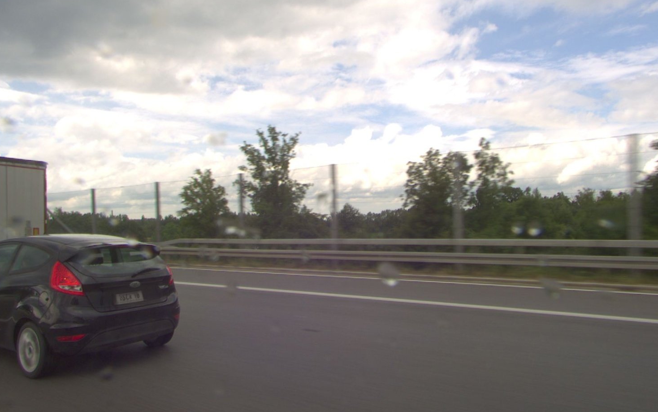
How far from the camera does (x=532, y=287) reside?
458 inches

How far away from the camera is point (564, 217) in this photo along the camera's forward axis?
65961 millimetres

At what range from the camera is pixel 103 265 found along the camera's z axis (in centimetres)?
476

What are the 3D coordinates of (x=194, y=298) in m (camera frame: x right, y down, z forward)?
(-1.30, 0.86, 4.18)

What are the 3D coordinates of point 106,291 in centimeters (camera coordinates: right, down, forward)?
(-199, 73, 386)

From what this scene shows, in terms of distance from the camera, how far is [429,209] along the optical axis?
30.0 meters

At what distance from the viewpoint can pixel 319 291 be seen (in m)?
10.8

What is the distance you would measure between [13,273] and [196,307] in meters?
2.46

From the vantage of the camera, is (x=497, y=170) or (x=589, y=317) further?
(x=497, y=170)

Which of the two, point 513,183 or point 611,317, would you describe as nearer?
point 611,317

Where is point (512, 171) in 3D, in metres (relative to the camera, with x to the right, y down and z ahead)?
(18.75, -3.32, 45.31)

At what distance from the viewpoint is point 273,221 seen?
140 feet

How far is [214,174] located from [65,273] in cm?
4108

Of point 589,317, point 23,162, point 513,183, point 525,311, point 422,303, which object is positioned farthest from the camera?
point 513,183

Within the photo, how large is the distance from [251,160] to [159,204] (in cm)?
1678

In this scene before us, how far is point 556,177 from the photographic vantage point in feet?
44.6

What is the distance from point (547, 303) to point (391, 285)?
408cm

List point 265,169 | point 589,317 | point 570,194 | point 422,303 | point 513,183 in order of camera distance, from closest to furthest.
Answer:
point 589,317 → point 422,303 → point 570,194 → point 265,169 → point 513,183

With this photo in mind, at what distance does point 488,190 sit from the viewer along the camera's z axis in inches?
1767

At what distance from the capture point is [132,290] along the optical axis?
3825mm

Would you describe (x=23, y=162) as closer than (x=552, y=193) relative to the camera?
No

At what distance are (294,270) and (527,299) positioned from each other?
886 centimetres

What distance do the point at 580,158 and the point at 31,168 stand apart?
1757cm
